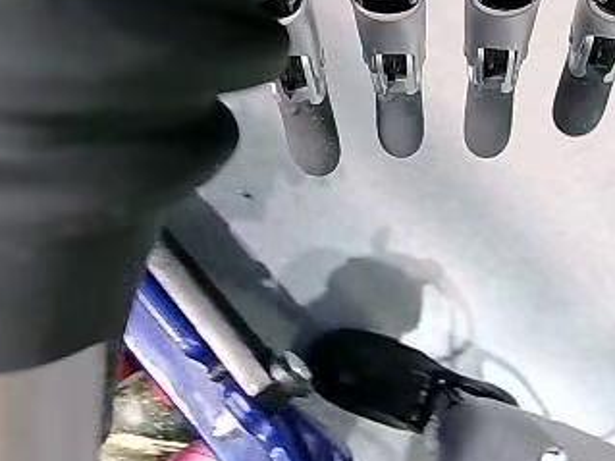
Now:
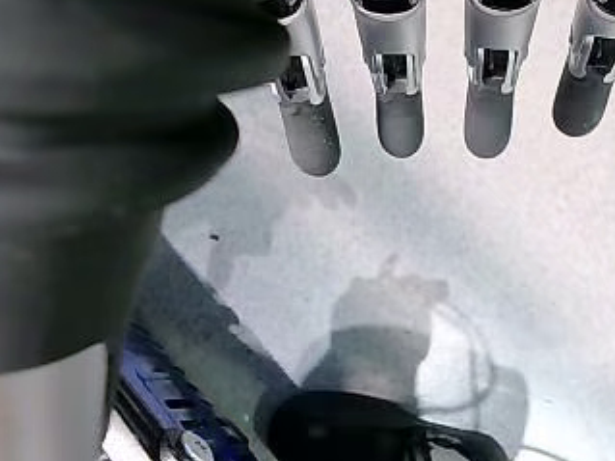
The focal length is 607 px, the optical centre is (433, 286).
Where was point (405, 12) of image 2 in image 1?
on the gripper
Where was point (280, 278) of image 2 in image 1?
[309, 237]
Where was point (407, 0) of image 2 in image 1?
on the gripper
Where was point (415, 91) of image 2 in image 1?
on the gripper
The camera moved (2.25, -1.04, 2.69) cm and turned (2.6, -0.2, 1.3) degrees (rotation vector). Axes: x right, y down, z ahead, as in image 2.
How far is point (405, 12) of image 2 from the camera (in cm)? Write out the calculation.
Same point in image 1: it moves with the camera, so can't triangulate
Estimated depth ≈ 13.8 cm
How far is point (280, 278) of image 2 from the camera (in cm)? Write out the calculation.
Same point in image 1: (309, 237)
Lens distortion: small
With the camera's turn undone = (309, 237) rotated by (-2.6, 0.2, -1.3) degrees = (311, 267)
Disparity in x = 311 − 280 = 31 px
Pixels from centre = 311 − 433 = -122 px
Depth = (focal length × move right − pixels from centre × move ahead) / disparity = (607 × 2.25 − (-122) × 2.69) / 31 = (1365.75 − (-328.18)) / 31 = 1693.93 / 31 = 54.6 cm
